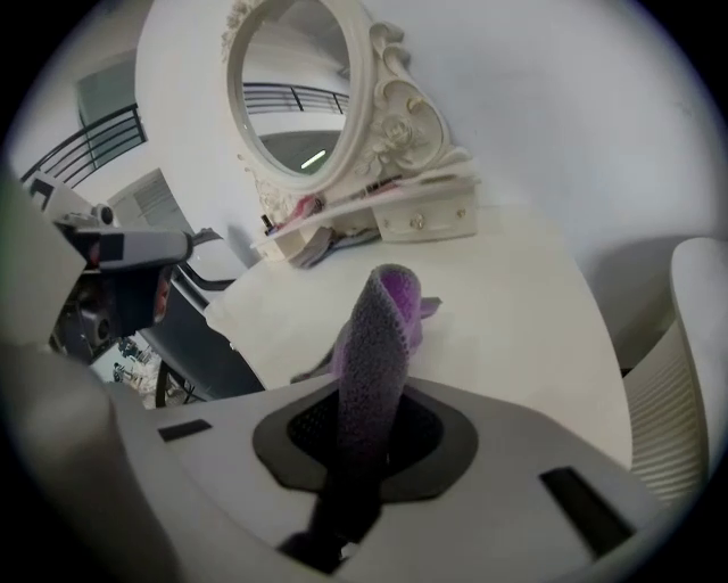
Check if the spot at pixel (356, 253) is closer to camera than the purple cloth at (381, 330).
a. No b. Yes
a

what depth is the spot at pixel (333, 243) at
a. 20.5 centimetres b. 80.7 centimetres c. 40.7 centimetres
c

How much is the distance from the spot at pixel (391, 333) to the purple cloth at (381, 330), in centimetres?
0.4 centimetres.

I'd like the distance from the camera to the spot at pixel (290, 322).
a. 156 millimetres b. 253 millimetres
b

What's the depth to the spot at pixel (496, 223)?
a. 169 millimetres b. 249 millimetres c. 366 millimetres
b

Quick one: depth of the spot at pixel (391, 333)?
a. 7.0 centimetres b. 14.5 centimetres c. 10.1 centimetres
a

